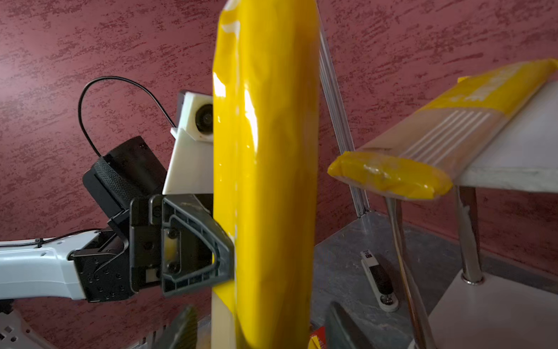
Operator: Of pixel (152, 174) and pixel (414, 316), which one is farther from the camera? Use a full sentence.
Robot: Comparing pixel (414, 316) with pixel (152, 174), the object at greater depth is pixel (414, 316).
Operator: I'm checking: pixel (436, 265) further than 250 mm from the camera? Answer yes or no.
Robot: Yes
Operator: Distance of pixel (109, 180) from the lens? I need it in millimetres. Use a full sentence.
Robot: In camera coordinates, pixel (109, 180) has a depth of 217 mm.
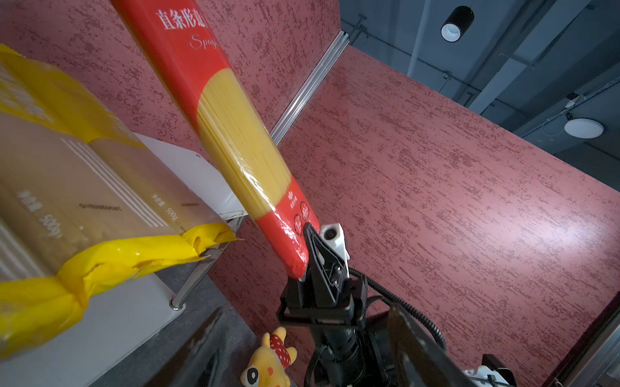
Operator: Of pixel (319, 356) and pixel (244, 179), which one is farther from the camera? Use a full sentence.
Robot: Comparing pixel (244, 179) with pixel (319, 356), the object at greater depth is pixel (319, 356).
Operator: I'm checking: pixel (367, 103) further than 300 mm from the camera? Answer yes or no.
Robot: Yes
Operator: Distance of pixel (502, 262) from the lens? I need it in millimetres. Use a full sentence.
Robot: In camera coordinates, pixel (502, 262) has a depth of 603 mm.
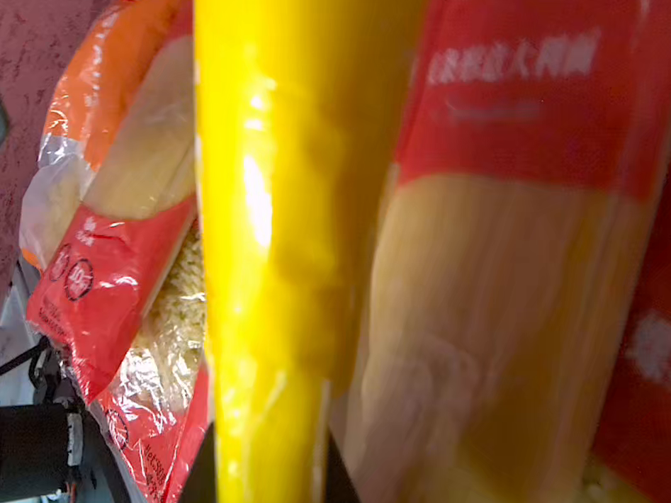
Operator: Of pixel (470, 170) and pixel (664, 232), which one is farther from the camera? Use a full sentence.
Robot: Comparing pixel (664, 232) with pixel (470, 170), the object at greater depth is pixel (470, 170).
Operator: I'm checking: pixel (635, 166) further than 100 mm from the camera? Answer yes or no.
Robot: Yes
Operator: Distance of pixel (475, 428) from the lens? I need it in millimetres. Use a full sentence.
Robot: In camera coordinates, pixel (475, 428) has a depth of 145 mm.
